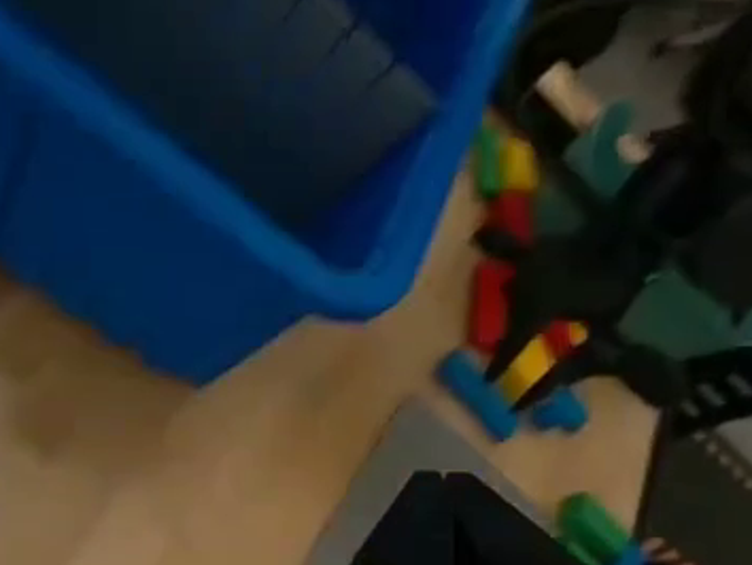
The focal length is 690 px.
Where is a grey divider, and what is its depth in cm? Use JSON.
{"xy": [260, 77], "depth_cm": 45.2}
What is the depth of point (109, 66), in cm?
48.9
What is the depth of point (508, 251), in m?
0.518
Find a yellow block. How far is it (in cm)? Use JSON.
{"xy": [519, 156], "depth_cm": 74.9}
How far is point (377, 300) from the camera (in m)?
0.328
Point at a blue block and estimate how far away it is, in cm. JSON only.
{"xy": [457, 372], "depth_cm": 60.9}
